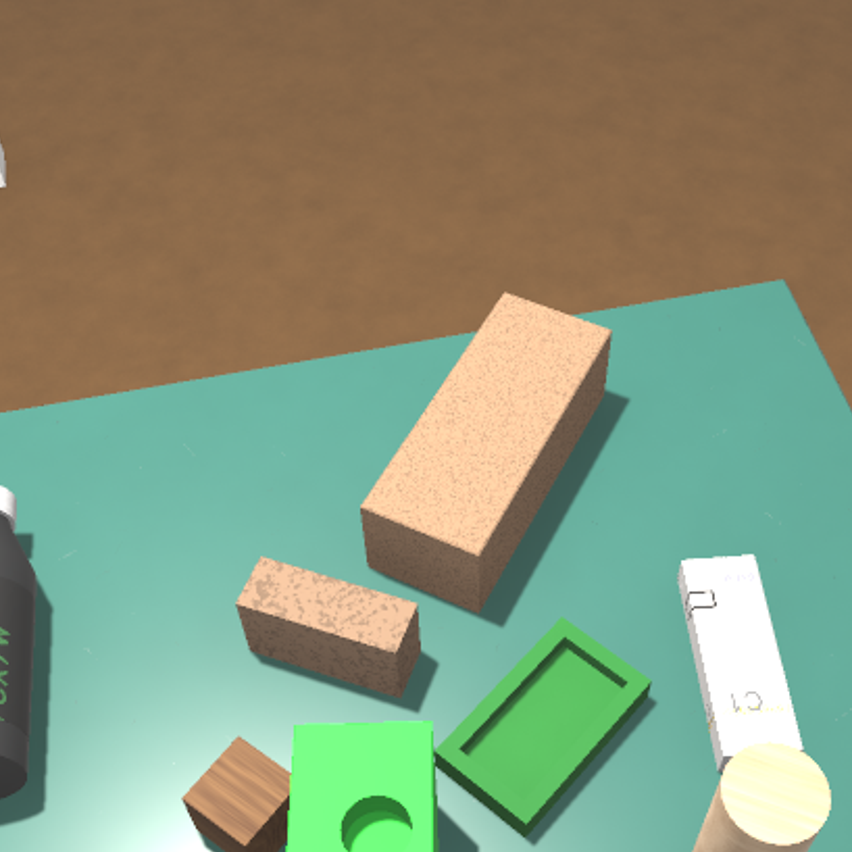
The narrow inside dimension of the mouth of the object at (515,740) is 34 mm.
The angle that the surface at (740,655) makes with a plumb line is 90 deg.
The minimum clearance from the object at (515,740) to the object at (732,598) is 23 mm.
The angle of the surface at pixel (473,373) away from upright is 90 deg.
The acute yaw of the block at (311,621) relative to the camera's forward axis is 67 deg.
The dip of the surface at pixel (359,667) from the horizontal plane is 90 deg.
